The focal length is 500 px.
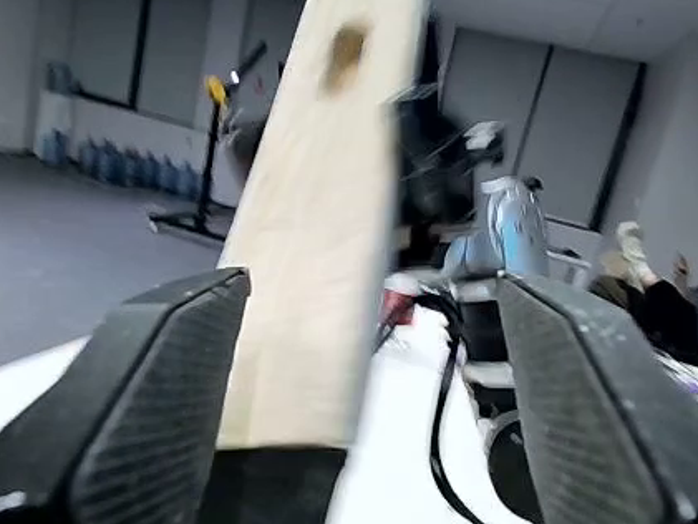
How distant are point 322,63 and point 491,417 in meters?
0.229

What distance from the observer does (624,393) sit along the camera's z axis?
0.187 feet

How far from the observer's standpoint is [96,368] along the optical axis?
6.4cm

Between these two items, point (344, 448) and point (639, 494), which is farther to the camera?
point (344, 448)

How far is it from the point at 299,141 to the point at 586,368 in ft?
0.496

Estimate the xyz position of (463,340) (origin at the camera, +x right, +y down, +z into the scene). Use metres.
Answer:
(0.076, 0.052, 0.328)

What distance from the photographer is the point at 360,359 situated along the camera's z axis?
0.147 metres

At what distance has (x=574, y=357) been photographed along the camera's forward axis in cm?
6.5

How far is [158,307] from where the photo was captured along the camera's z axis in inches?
2.86

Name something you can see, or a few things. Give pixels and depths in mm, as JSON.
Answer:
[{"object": "leg", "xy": [334, 133], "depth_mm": 192}]

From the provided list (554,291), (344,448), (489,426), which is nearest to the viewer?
(554,291)

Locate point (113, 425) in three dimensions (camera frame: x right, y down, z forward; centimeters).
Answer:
(-2.6, 1.8, 5.7)

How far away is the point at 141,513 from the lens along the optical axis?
6.3cm

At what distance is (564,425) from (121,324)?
62mm

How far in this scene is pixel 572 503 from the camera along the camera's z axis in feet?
0.214

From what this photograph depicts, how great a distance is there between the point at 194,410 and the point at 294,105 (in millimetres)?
149

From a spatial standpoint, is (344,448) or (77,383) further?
(344,448)

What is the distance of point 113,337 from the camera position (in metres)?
0.068
